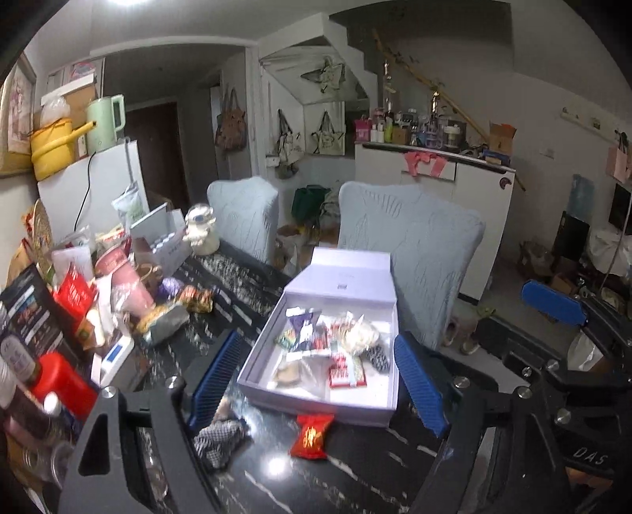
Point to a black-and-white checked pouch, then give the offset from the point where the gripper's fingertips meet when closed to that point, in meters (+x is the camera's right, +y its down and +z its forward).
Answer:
(221, 438), offset (-0.122, 0.188, 0.110)

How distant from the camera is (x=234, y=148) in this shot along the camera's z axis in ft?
7.15

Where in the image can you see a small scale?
(114, 356)

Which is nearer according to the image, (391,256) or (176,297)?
(176,297)

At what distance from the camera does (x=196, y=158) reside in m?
3.05

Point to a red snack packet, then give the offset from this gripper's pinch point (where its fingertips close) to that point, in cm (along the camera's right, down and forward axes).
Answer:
(311, 435), offset (-0.4, 18.1, 12.8)

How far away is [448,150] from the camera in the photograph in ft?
4.44

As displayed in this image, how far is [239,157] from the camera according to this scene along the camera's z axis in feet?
7.14

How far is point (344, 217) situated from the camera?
746mm

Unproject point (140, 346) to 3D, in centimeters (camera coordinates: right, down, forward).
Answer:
(-38.5, 17.4, 41.3)

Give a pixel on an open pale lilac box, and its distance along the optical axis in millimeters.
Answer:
(379, 411), 267 millimeters

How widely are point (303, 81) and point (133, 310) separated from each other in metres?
2.48

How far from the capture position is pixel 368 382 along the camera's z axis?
13.96 inches

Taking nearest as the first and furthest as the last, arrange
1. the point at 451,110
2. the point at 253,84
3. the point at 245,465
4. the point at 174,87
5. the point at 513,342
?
the point at 513,342 < the point at 245,465 < the point at 451,110 < the point at 253,84 < the point at 174,87

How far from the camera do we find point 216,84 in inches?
86.44

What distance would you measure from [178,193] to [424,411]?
13.697 ft

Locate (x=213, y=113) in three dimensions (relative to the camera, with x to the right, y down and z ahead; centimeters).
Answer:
(-129.2, -196.8, 245.1)

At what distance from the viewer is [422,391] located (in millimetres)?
77

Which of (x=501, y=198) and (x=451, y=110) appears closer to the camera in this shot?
(x=501, y=198)

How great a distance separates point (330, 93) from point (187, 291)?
2638 millimetres

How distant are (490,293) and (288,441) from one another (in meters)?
1.98
